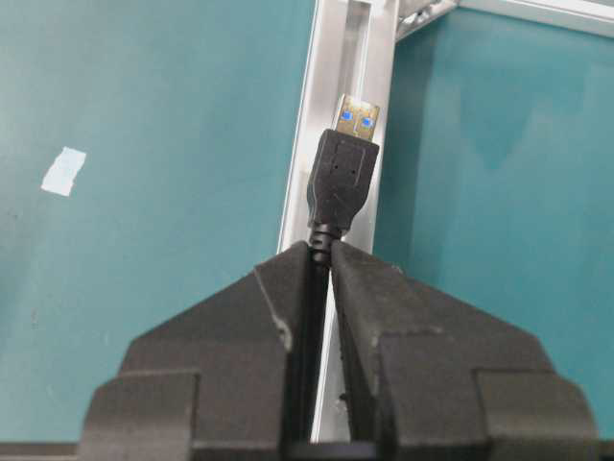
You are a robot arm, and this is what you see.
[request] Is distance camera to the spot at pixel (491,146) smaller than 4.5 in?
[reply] Nope.
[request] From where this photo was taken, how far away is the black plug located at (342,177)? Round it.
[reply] 6 in.
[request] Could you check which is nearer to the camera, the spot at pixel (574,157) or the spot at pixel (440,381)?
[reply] The spot at pixel (440,381).
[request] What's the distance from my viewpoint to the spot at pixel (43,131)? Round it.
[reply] 9 in.
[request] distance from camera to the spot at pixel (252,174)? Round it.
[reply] 9 in.
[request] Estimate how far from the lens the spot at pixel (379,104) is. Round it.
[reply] 8 in.
